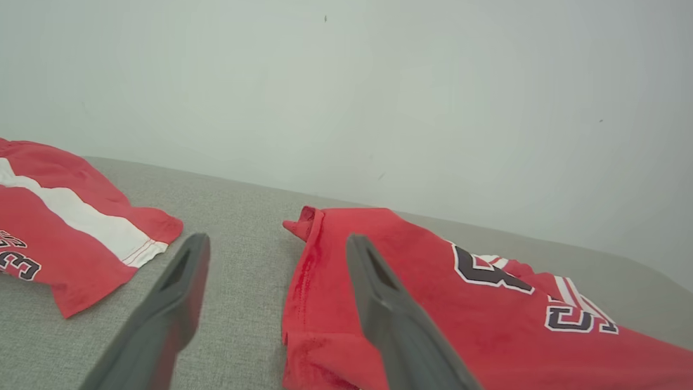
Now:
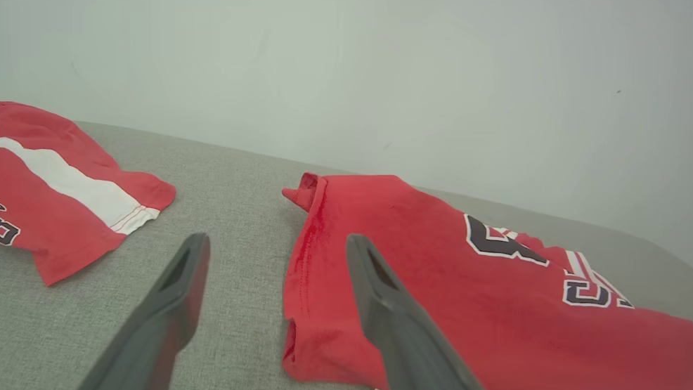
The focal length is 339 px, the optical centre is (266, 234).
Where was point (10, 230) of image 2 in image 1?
[32, 266]
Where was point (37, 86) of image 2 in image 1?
[47, 122]
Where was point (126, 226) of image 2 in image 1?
[137, 260]
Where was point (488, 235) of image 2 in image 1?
[475, 265]
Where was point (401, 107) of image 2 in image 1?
[394, 138]
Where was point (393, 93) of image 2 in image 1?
[385, 126]
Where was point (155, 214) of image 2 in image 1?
[164, 248]
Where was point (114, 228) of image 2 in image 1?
[126, 262]
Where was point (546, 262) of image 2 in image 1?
[531, 289]
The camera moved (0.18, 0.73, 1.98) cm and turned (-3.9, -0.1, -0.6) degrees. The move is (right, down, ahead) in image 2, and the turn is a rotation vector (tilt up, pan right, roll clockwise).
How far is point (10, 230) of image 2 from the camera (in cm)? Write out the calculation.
Same point in image 1: (32, 266)
Lens distortion: small
Corrected for the turn = (32, 266) rotated by (3.9, 0.1, 0.6) degrees = (34, 240)
Disparity in x = 34 − 10 = 24 px
Pixels from centre = 34 − 266 = -232 px
Depth = (focal length × move right − pixels from centre × move ahead) / disparity = (339 × 0.18 − (-232) × 1.98) / 24 = (61.02 − (-459.36)) / 24 = 520.38 / 24 = 21.7 cm
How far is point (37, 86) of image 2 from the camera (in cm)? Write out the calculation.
Same point in image 1: (47, 122)
Lens distortion: small
Corrected for the turn = (47, 122) rotated by (3.9, 0.1, 0.6) degrees = (44, 94)
Disparity in y = 94 − 86 = 8 px, too small to triangulate
Depth by eye ≈ 60.0 cm
